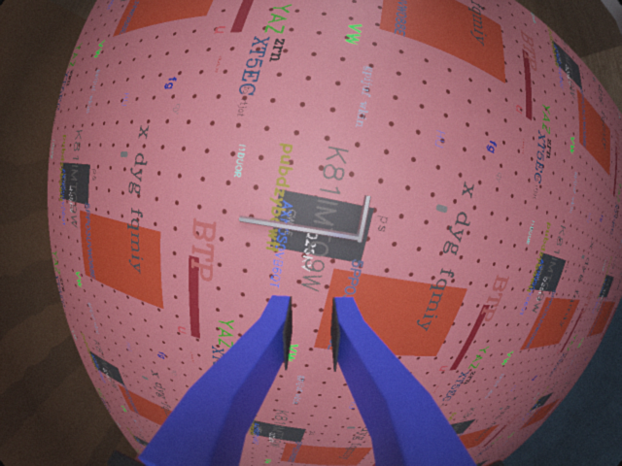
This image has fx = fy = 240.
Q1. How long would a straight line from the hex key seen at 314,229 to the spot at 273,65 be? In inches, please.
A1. ~4.8 inches

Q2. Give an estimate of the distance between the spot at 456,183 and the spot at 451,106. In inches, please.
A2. Best guess: 2.4 inches.

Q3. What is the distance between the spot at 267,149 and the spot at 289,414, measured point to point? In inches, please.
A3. Somewhere around 10.3 inches.

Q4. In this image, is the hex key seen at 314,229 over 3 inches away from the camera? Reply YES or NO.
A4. YES

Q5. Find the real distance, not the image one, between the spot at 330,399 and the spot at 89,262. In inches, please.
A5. That's roughly 11.5 inches.

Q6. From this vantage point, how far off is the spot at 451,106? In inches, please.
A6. 5.5 inches, roughly.

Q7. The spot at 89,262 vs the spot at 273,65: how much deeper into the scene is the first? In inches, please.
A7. Estimated 1.5 inches.

